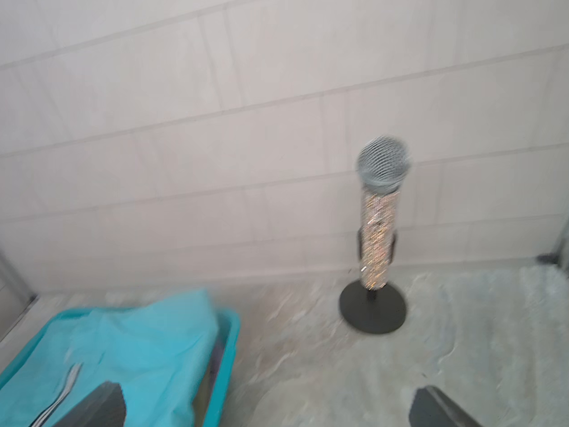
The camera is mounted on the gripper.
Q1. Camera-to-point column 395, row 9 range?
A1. 40.3 cm

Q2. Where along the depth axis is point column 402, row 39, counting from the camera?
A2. 42.1 cm

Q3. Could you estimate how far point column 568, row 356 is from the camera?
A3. 42.2 cm

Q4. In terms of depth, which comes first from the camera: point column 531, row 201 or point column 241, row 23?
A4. Point column 241, row 23

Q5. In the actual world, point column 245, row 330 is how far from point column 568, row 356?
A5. 46.5 cm

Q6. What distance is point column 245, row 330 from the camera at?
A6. 53.6 cm

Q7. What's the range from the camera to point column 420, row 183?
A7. 53.3 cm

